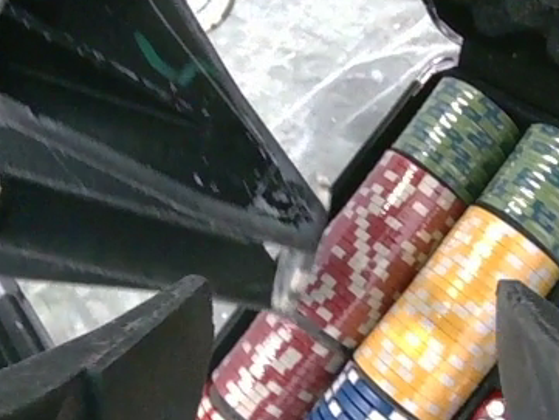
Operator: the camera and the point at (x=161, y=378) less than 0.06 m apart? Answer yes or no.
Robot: No
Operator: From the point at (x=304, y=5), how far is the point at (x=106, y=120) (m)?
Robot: About 0.250 m
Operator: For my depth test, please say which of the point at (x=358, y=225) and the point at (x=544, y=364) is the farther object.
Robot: The point at (x=358, y=225)
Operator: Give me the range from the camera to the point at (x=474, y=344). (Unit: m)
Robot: About 0.209 m
